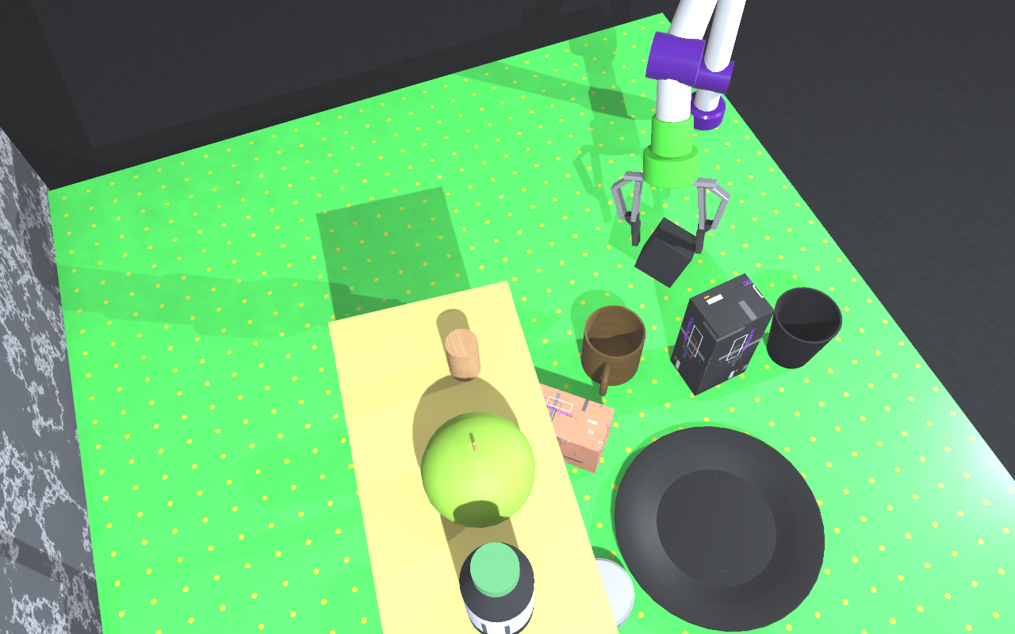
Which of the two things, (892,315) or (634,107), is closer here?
(634,107)

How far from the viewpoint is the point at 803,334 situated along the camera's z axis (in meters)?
1.197

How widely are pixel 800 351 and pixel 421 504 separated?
0.691 meters

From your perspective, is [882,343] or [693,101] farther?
[693,101]

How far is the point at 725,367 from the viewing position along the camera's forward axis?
1.120 metres

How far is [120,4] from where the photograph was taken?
262.5cm

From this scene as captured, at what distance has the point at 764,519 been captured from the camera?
1.063 meters

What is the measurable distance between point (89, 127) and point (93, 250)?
1.236m

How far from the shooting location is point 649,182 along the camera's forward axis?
3.392 feet

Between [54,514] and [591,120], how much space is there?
3.358 ft

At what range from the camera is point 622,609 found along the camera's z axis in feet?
3.215

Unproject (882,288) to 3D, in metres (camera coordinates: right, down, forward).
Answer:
(0.923, -0.069, 1.998)

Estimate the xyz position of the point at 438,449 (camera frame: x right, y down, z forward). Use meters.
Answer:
(-0.049, 0.093, 0.569)

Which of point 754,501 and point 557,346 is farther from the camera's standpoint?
point 557,346

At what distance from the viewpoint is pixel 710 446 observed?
1.108 metres

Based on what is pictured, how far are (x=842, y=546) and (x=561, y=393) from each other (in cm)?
41.1

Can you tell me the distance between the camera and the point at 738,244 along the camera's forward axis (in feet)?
4.254
